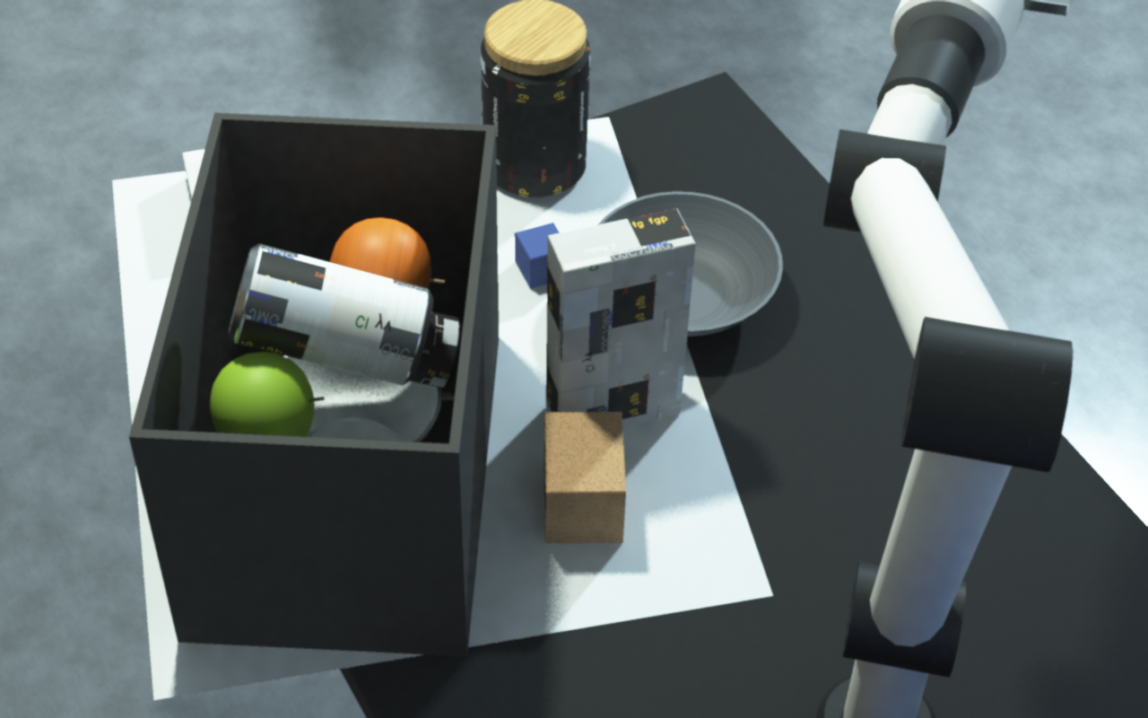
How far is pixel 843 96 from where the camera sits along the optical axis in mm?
2814

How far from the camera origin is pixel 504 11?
1.568 m

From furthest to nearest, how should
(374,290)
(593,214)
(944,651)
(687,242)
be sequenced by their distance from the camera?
(593,214)
(687,242)
(374,290)
(944,651)

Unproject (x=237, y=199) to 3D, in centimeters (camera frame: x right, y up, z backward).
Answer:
(-24.8, 11.7, -142.0)

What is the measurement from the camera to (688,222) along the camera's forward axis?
1.589m

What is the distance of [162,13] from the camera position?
9.568 feet

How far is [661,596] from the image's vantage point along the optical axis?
1361 millimetres

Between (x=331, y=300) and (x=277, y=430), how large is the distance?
90 mm

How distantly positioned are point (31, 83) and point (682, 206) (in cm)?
152.3

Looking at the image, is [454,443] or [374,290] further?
[374,290]

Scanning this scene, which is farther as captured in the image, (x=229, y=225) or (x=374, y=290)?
(x=229, y=225)

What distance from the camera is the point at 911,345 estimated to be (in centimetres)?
92.3

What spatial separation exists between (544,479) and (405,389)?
0.140 metres

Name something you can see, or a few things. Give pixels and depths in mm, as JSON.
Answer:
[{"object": "cube", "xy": [534, 253], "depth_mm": 1542}]

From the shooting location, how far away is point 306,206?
1422 millimetres

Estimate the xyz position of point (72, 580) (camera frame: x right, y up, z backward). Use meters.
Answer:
(-0.575, -0.254, -2.212)

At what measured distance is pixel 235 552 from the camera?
124.8 cm

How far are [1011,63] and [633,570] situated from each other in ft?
5.642
